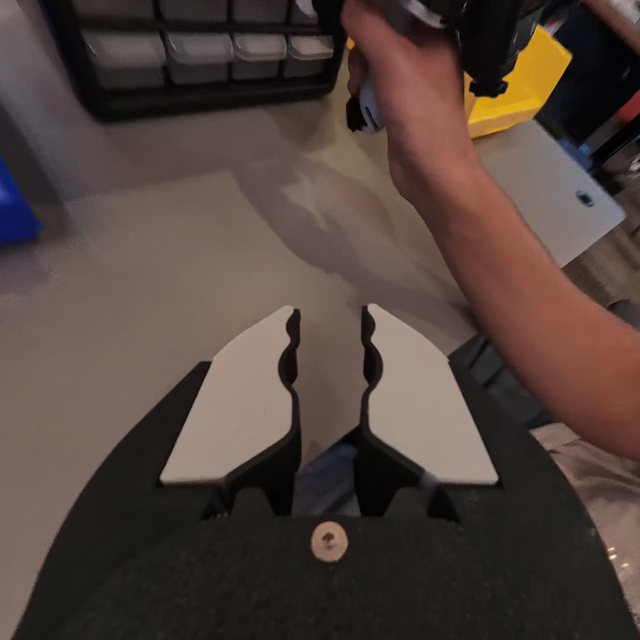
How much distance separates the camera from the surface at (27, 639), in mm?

~43 mm

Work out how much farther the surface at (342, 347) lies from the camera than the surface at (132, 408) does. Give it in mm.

~58 mm

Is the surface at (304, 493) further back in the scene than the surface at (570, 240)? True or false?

false

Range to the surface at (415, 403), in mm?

~77 mm

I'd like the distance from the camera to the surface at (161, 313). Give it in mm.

~218 mm

